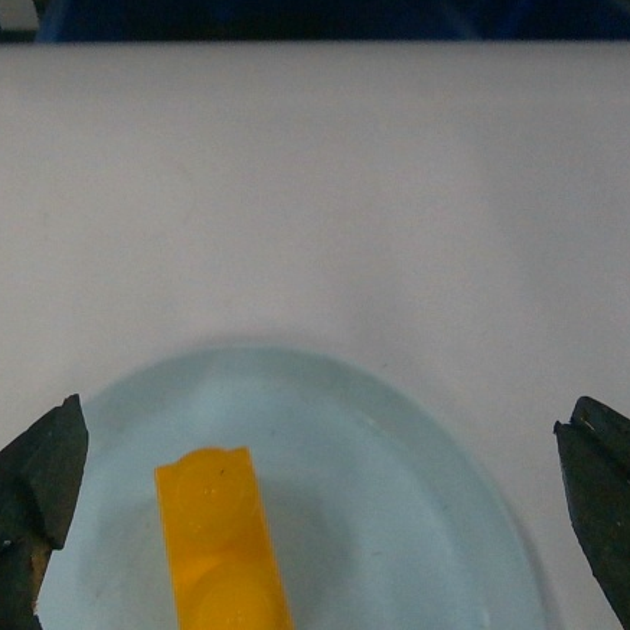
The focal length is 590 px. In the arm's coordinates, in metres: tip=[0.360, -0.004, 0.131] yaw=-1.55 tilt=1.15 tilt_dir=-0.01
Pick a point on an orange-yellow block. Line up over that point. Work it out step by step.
Orange-yellow block: at (222, 535)
Where the gripper would land: (283, 571)
Gap right in the image ≈ -0.019 m
Gap up in the image ≈ -0.002 m
Image right, in the arm's axes = (cos(yaw), sin(yaw)) = (cos(-1.55), sin(-1.55)) = (0.021, -1.000)
Image up, in the arm's axes = (-sin(yaw), cos(yaw)) = (1.000, 0.021)
Move = gap right × image right + gap up × image up = -0.019 × (0.021, -1.000) + (-0.002) × (1.000, 0.021) = (-0.002, 0.019) m
Target = tip + move = (0.360, -0.004) + (-0.002, 0.019) = (0.358, 0.015) m
Distance to move = √((-0.002)² + 0.019²) = 0.019 m
Lined up already (within 0.02 m)? 0.019 < 0.02, so yes
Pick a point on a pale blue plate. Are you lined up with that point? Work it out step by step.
Pale blue plate: at (402, 443)
Where the gripper would land: (283, 571)
Gap right in the image ≈ 0.047 m
Gap up in the image ≈ 0.043 m
Image right, in the arm's axes = (cos(yaw), sin(yaw)) = (cos(-1.55), sin(-1.55)) = (0.021, -1.000)
Image up, in the arm's axes = (-sin(yaw), cos(yaw)) = (1.000, 0.021)
Move = gap right × image right + gap up × image up = 0.047 × (0.021, -1.000) + 0.043 × (1.000, 0.021) = (0.044, -0.046) m
Target = tip + move = (0.360, -0.004) + (0.044, -0.046) = (0.404, -0.050) m
Distance to move = √(0.044² + (-0.046)²) = 0.064 m
Lined up (within 0.02 m)? 0.064 ≥ 0.02, so no
